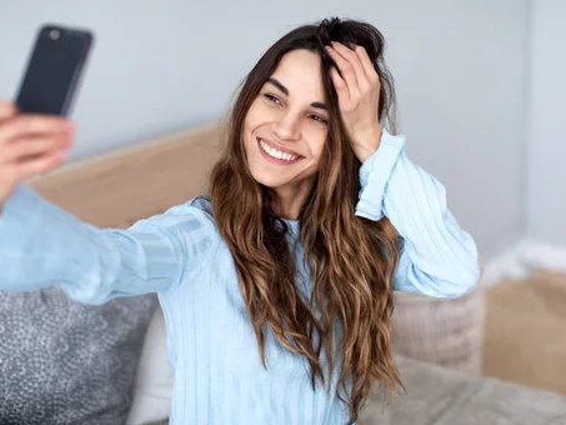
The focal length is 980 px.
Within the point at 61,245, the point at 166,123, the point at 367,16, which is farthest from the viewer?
the point at 367,16

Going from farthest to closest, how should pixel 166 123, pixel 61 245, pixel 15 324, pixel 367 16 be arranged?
pixel 367 16, pixel 166 123, pixel 15 324, pixel 61 245

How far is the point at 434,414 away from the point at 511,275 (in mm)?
1867

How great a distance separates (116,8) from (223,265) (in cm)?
93

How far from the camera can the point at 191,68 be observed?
7.76 feet

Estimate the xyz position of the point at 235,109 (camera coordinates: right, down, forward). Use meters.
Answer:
(-0.07, -0.16, 1.52)

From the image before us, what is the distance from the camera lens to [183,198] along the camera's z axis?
2292 mm

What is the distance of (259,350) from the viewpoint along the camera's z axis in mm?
1453

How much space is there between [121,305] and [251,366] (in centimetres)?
48

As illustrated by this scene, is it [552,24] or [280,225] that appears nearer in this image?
[280,225]

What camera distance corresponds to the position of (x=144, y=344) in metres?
1.96

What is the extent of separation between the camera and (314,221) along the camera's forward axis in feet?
5.06

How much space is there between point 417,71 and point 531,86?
0.85m

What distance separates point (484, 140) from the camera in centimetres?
354

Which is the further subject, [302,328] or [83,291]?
[302,328]

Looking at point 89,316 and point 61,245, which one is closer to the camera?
point 61,245

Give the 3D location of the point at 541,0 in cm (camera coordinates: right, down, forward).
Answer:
(97, -80, 365)

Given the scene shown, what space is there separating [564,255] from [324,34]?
2659 millimetres

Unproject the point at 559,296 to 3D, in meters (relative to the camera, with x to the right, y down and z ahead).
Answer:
(1.02, 0.31, 3.60)

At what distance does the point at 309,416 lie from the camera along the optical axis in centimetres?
154

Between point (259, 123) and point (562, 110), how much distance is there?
99.5 inches

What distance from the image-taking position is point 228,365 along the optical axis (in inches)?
57.4

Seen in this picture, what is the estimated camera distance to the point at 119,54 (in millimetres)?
2172
